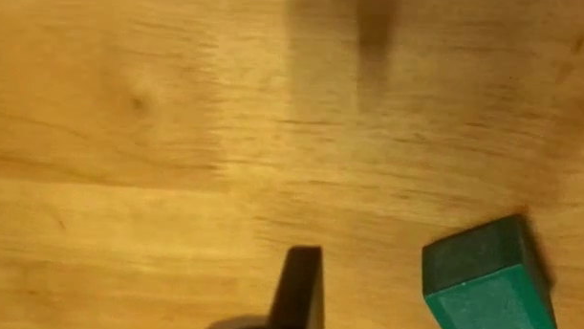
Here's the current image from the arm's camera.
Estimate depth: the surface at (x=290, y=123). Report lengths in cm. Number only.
24.1
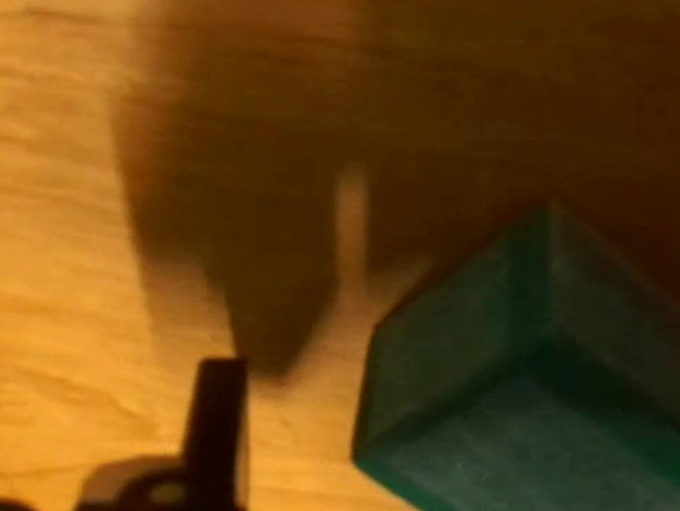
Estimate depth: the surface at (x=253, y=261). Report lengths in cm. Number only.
15.9
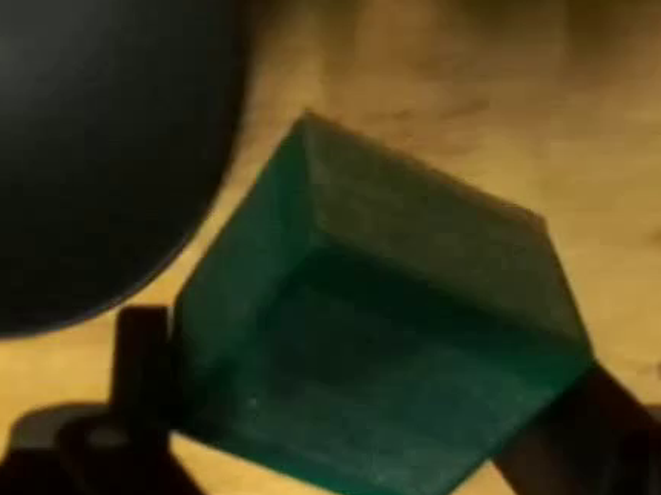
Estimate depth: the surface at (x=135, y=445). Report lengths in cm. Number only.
11.9
